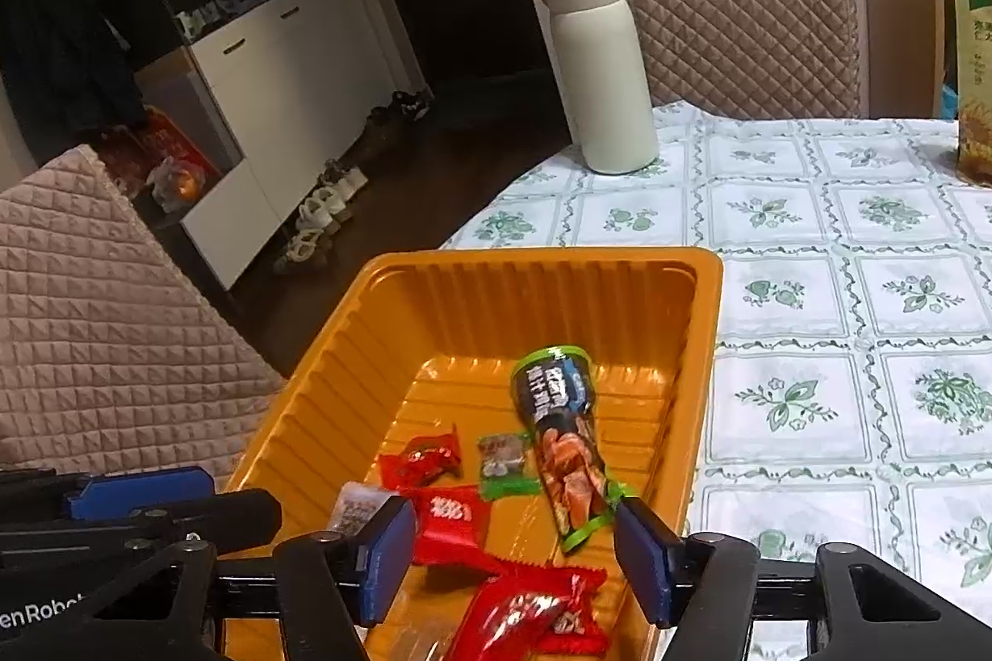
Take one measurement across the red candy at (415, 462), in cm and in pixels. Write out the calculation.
True size ~ 4.6 cm
Endpoints: (379, 472), (460, 450)
Size in pixels = sqrt((460 - 379)**2 + (472 - 450)**2) = 84 px
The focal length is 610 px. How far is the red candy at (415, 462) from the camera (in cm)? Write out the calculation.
Distance from the camera = focal length * true size / size in pixels = 610 * 4.6 / 84 = 33.4 cm
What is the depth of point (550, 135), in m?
2.233
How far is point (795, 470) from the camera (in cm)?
26.3
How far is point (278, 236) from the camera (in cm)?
223.1
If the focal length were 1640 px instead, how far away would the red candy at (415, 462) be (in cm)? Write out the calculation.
Distance from the camera = focal length * true size / size in pixels = 1640 * 4.6 / 84 = 89.8 cm
